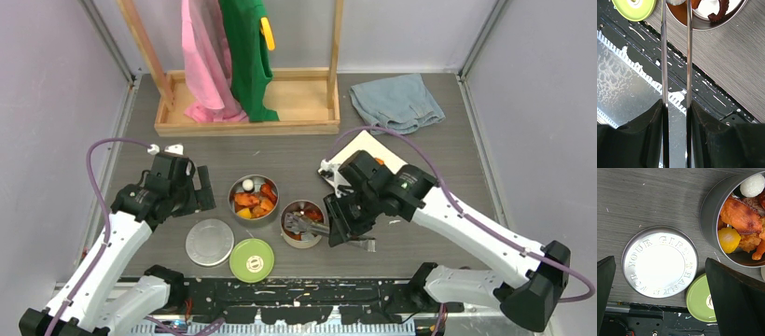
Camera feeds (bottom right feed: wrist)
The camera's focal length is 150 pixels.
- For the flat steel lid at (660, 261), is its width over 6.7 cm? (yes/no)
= Yes.
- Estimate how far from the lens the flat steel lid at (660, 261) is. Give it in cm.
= 26.0
